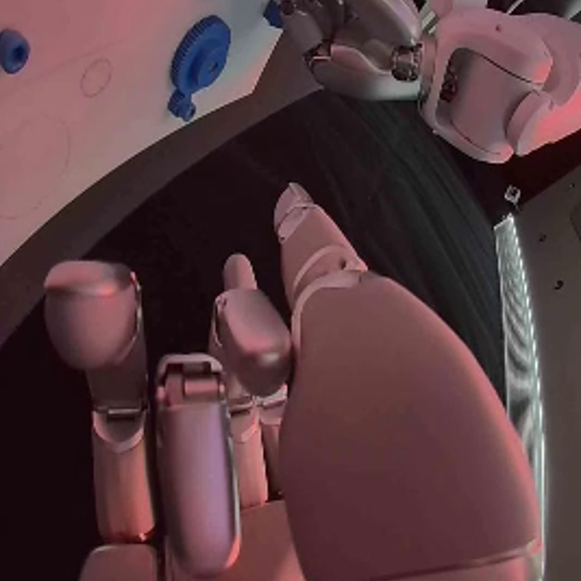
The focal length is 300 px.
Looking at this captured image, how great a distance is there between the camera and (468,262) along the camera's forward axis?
154.7 cm

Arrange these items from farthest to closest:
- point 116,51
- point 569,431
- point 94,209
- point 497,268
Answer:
point 497,268 > point 569,431 > point 94,209 > point 116,51

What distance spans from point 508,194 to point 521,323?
1.31 metres

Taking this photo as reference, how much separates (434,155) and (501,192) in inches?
38.24

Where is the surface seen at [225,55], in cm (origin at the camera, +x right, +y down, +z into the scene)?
(-5.9, -16.6, 22.8)

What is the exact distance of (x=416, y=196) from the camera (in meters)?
1.39

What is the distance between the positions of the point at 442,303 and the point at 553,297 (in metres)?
0.96

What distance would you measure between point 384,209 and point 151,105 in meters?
1.03

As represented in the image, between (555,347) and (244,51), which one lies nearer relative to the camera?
(244,51)

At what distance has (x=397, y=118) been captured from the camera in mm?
1706

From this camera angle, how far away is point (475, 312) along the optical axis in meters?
1.36

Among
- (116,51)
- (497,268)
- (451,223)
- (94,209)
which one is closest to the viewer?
(116,51)

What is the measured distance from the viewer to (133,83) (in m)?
0.18

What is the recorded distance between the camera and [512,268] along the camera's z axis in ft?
5.96

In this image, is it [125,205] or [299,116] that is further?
[299,116]

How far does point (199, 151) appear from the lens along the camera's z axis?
1.295 feet

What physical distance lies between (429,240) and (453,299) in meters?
0.25

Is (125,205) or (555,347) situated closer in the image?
(125,205)

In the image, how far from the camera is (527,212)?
2057 mm

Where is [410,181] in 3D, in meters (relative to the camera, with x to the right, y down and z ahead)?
(0.608, -0.460, 1.402)

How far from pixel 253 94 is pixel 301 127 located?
0.64 metres

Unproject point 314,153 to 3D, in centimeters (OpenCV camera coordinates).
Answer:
(7.8, -37.8, 97.0)

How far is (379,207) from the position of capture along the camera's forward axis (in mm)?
1099
